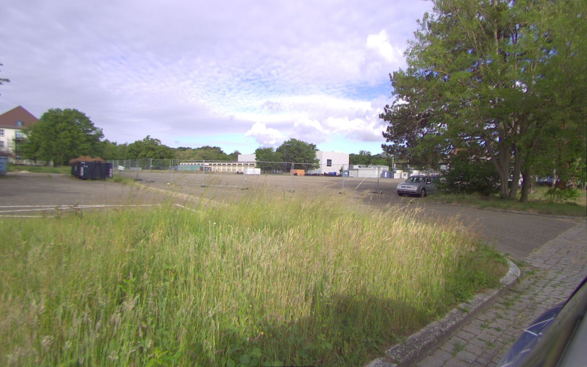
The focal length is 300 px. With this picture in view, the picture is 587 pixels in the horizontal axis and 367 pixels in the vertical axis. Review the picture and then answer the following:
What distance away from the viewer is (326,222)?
5717mm

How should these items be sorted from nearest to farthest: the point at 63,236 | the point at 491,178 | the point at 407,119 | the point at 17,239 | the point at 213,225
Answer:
1. the point at 17,239
2. the point at 63,236
3. the point at 213,225
4. the point at 491,178
5. the point at 407,119

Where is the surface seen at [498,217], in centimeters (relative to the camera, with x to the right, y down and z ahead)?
(756, 132, 1096)

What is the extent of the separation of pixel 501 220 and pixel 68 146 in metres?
73.8

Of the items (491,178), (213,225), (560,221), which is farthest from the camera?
(491,178)

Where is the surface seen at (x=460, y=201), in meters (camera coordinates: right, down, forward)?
(9.00, 1.08, 15.97)

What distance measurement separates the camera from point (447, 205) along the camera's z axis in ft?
50.6

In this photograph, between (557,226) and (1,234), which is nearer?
(1,234)

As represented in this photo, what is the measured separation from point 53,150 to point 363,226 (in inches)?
2857

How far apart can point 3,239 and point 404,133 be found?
24640 mm

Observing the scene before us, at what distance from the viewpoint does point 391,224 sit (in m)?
6.40

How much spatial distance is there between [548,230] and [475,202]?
6687 mm

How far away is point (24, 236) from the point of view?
3.75 metres

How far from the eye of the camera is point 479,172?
17.1 m

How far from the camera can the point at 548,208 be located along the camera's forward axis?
529 inches

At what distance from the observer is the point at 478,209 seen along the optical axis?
558 inches

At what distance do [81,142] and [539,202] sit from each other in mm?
93033

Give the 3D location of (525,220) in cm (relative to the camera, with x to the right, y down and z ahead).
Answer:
(819, 137, 1052)

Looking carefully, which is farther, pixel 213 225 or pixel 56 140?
pixel 56 140

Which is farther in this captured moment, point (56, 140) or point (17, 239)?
point (56, 140)

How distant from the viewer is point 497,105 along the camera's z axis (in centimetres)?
1676

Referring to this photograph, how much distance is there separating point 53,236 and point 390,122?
23923mm

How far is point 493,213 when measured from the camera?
12524mm
